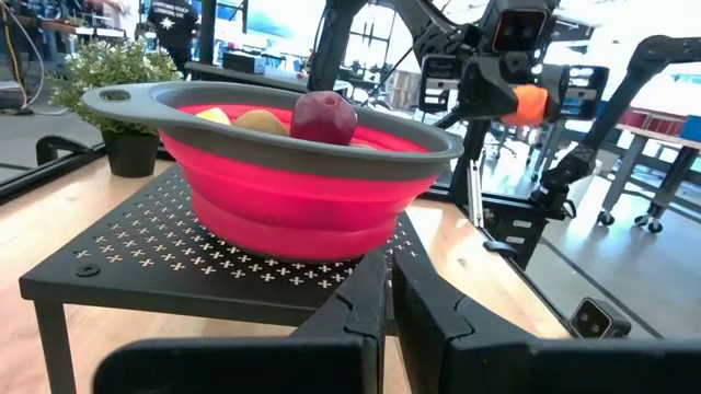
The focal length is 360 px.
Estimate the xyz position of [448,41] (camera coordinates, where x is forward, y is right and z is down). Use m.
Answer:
(0.446, 0.120, -0.202)

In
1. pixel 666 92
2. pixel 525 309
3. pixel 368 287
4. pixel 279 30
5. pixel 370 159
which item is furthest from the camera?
pixel 666 92

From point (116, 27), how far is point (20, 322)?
503.8 centimetres

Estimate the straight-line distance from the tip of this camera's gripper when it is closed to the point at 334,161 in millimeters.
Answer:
58

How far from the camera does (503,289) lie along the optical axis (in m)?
0.492

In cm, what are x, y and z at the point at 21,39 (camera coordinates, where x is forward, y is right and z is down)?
(350.5, -330.8, -160.2)

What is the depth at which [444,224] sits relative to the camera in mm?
669

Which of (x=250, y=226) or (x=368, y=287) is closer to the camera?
(x=368, y=287)

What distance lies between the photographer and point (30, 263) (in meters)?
0.361

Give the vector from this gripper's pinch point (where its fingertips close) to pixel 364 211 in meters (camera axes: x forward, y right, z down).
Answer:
(0.069, -0.005, -0.013)

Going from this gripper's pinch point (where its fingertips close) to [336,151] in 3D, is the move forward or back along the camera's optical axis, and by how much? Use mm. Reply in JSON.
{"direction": "forward", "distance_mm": 37}

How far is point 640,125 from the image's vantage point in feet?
11.190

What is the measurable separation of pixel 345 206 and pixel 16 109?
4.667m

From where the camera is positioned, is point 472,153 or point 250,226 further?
point 472,153

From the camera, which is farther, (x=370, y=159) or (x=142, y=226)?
(x=142, y=226)

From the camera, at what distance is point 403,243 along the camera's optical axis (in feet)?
0.846

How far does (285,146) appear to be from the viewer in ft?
0.473

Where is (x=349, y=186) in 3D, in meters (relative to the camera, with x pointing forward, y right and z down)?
(0.161, -0.002, -0.006)

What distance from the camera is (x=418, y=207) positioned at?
0.732m

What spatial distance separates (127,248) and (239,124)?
0.110 meters

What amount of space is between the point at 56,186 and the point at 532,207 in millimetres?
911

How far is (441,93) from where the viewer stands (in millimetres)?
373

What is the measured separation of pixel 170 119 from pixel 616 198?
14.400ft

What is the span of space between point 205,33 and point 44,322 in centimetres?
121.0

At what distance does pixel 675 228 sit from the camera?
13.231ft

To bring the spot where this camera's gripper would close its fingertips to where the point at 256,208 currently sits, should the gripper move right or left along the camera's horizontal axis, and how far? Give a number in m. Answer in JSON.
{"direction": "left", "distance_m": 0.057}

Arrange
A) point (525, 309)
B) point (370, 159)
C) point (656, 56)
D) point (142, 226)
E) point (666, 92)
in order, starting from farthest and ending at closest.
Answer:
point (666, 92)
point (656, 56)
point (525, 309)
point (142, 226)
point (370, 159)
